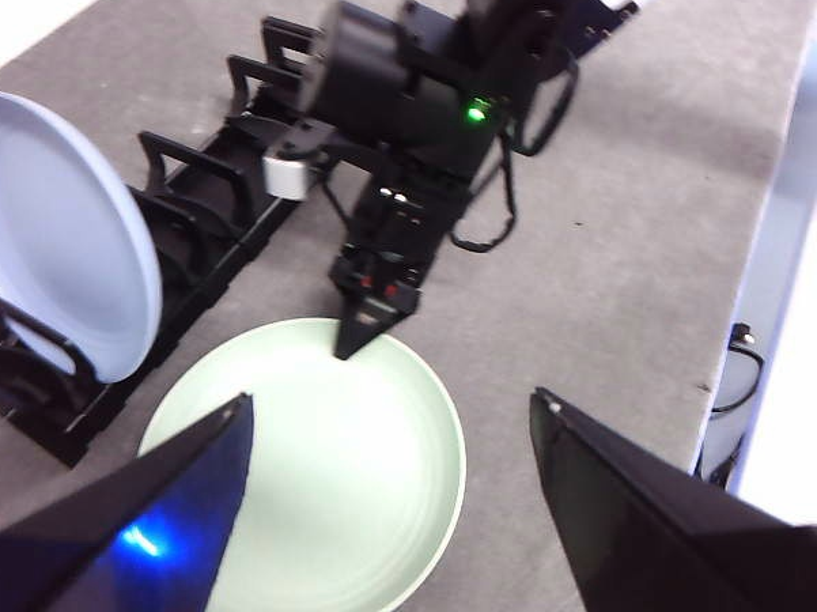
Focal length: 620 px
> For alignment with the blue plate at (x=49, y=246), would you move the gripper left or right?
left
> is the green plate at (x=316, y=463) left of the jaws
yes
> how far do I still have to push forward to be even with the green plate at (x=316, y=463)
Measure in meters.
0.223 m
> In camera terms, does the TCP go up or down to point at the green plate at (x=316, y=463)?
down
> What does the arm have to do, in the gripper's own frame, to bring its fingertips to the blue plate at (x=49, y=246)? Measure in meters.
0.238 m left / 0.053 m down / 0.298 m forward
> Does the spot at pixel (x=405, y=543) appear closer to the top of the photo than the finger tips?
no
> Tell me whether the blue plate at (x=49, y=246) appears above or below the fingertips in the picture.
above
